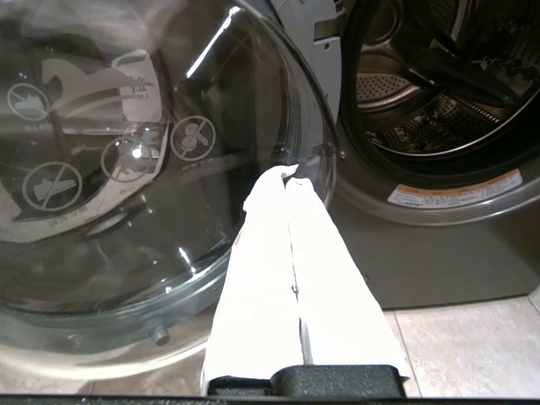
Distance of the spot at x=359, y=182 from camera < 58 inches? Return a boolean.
True
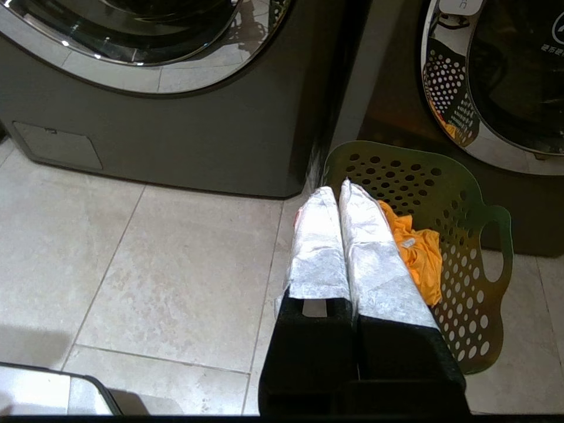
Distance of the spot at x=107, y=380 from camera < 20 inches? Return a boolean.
False
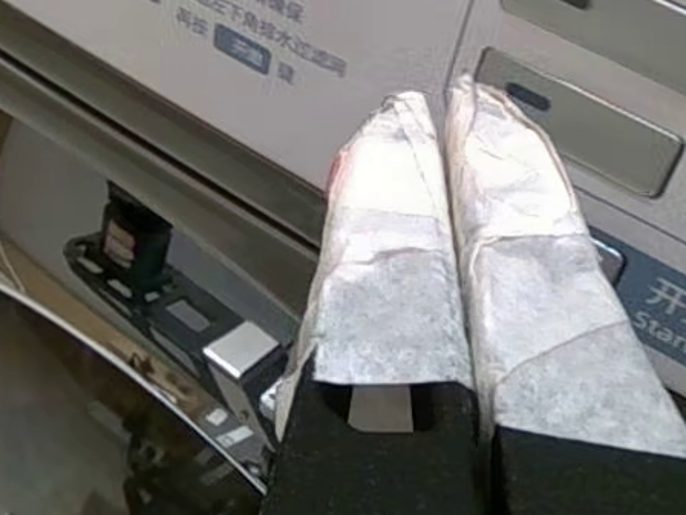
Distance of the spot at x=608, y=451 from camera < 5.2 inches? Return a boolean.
True
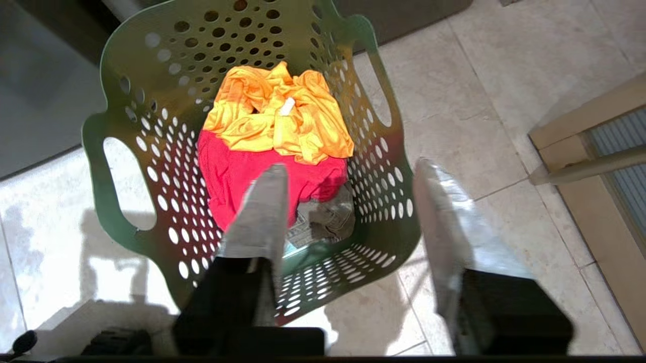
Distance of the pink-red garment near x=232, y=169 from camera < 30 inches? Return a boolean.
True
